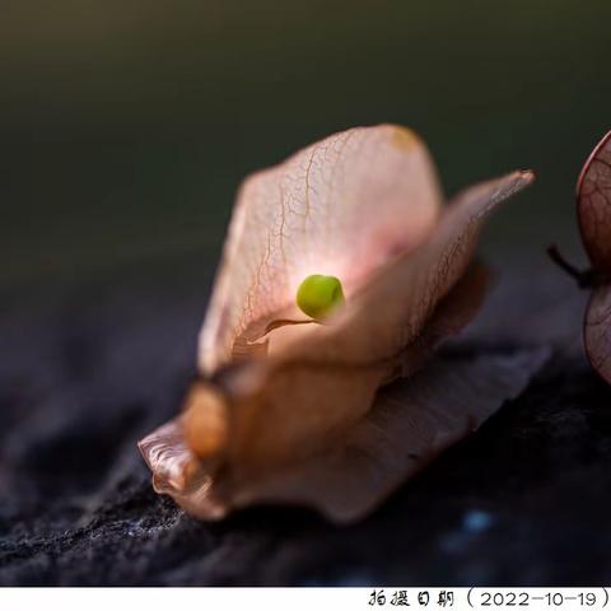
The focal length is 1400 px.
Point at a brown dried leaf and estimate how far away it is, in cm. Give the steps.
Position in the image: (363, 444)
Edges: (180, 502), (546, 357)
Apparent span = sqrt((546 - 180)**2 + (502 - 357)**2) = 394 px
Actual span ~ 3.6 cm
Distance = focal length * actual span / apparent span = 1400 * 3.6 / 394 = 12.8 cm
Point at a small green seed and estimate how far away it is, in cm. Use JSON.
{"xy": [320, 295], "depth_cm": 14.2}
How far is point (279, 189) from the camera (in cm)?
14.8
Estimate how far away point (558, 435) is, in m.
0.132
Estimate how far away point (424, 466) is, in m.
0.125
